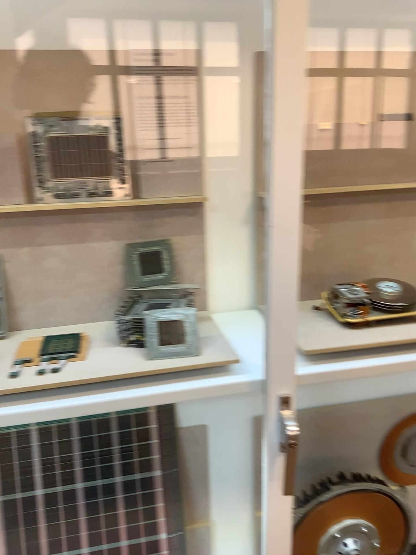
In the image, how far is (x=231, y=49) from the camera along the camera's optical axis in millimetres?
1046

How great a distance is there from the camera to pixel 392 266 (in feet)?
4.11

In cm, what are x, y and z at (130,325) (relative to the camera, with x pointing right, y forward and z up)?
(-17, 99, -12)

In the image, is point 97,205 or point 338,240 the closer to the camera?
point 97,205

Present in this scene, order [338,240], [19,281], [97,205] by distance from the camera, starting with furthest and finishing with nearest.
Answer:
[338,240] > [19,281] > [97,205]

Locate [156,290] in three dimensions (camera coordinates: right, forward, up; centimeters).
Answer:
(-12, 107, -4)

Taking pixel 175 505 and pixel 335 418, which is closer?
pixel 175 505

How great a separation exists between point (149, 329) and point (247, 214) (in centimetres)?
41

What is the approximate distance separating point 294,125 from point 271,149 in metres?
0.05

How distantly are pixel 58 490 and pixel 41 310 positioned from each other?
481 mm

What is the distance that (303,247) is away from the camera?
1175mm

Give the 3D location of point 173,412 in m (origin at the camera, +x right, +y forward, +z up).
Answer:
(-0.09, 1.27, -0.39)

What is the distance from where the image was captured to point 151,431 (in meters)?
1.24

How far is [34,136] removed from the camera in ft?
3.08

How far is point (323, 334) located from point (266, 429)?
24cm

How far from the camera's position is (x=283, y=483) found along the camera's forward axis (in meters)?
0.88

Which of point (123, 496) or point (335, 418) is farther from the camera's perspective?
point (335, 418)

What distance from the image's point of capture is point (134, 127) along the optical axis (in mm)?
1032

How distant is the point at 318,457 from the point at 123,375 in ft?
2.74

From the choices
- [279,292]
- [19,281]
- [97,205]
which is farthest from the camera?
[19,281]

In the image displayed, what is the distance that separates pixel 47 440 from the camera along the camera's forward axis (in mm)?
1180

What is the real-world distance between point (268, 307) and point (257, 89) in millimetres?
547

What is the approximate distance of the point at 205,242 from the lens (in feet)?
3.79
